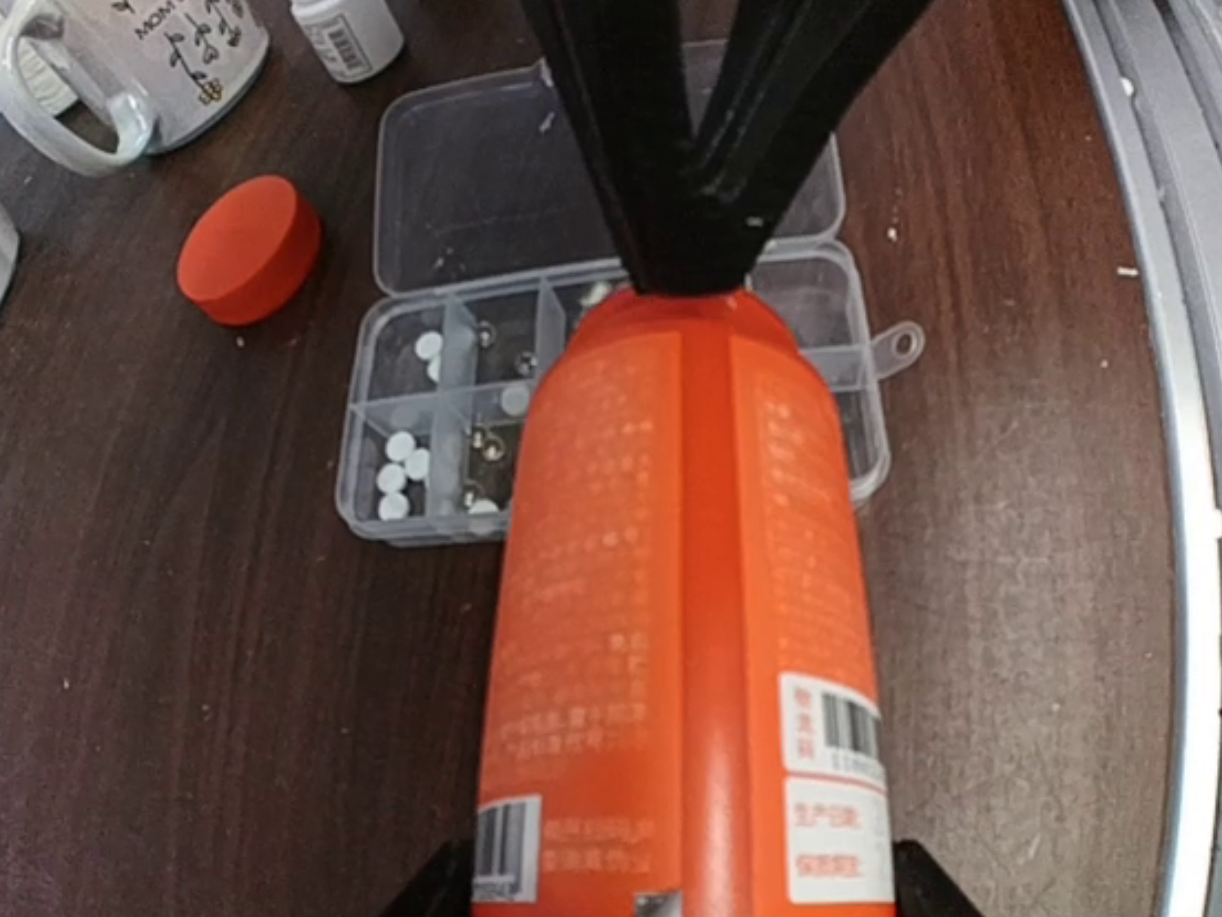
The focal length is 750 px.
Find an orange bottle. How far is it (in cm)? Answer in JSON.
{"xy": [685, 814], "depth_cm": 6.7}
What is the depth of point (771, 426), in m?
0.097
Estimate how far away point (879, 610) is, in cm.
15.8
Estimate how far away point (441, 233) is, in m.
0.212
